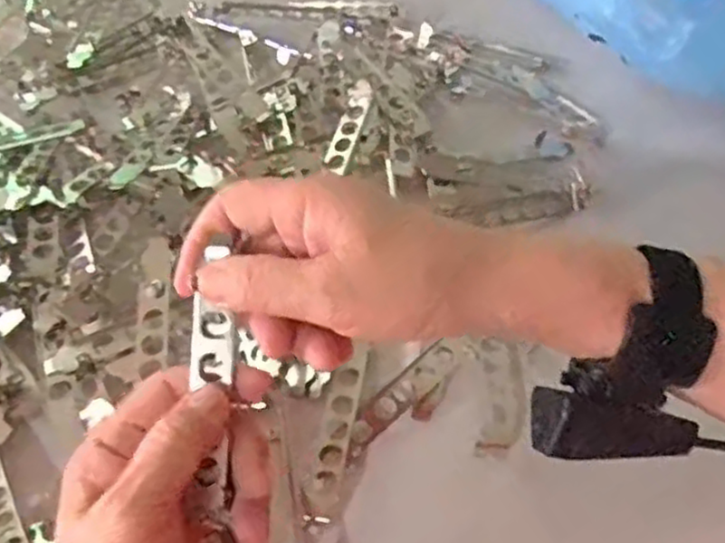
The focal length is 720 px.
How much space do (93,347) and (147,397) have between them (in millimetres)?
120

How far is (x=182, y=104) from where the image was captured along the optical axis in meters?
0.534

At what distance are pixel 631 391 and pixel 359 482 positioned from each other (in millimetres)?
151

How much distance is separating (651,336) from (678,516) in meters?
0.125

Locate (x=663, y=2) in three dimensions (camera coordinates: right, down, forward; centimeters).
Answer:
(22.1, -19.8, 53.4)

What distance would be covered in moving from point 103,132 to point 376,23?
23.6 cm

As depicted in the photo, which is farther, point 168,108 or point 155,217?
point 168,108

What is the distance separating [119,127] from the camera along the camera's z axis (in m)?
0.525

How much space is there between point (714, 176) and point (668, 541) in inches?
11.46

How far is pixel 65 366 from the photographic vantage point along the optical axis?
0.414m

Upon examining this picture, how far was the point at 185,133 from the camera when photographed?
0.516 m

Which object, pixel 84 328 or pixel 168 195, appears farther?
pixel 168 195

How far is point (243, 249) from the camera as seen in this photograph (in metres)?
0.335

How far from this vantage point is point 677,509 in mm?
381

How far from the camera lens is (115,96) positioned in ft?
1.792

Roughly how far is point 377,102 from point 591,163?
0.534 ft

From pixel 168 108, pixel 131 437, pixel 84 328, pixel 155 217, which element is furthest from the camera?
pixel 168 108

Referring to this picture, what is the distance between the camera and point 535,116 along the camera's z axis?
553mm

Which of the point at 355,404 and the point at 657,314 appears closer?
the point at 657,314

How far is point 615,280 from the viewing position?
0.969ft

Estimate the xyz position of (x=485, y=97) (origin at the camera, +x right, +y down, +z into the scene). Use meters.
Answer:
(0.096, -0.136, 0.565)

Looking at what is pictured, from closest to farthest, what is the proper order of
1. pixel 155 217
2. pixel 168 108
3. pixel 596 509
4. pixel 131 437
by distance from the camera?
pixel 131 437 → pixel 596 509 → pixel 155 217 → pixel 168 108

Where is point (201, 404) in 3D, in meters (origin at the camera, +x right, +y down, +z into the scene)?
(-0.069, 0.057, 0.310)
